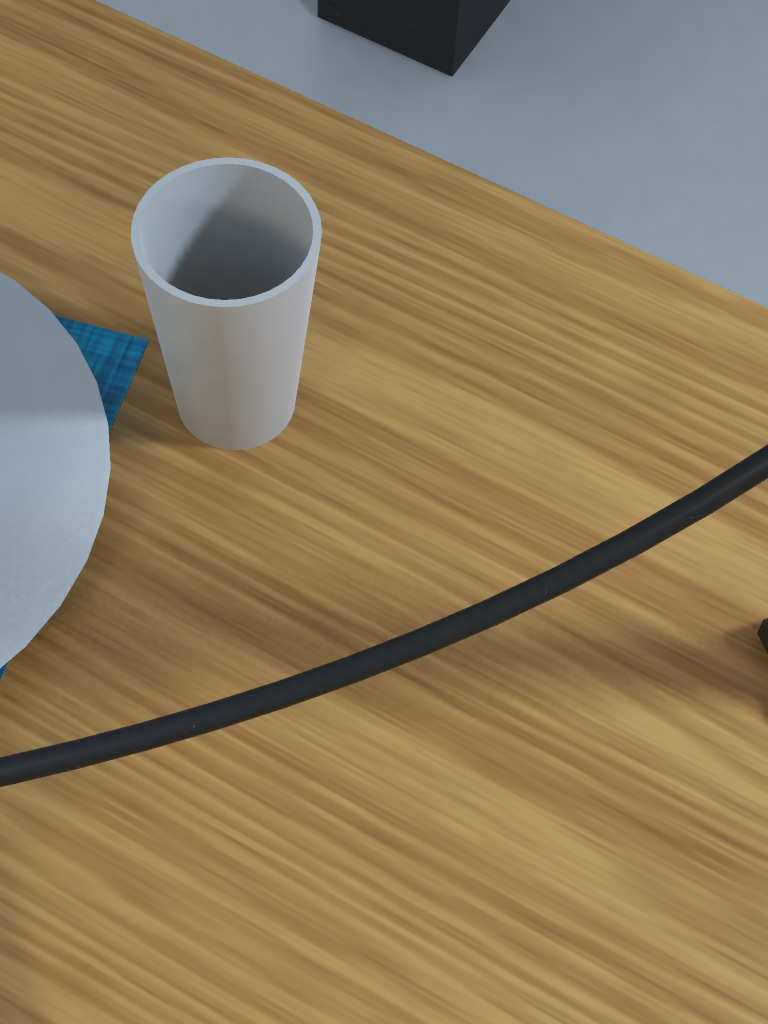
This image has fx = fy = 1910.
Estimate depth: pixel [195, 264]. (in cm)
~71.2 cm
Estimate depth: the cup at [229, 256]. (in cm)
~71.5 cm
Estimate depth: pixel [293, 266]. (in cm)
~70.1 cm
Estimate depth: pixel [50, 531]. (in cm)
~70.3 cm
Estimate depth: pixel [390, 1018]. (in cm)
~62.9 cm
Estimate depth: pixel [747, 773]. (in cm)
~67.8 cm
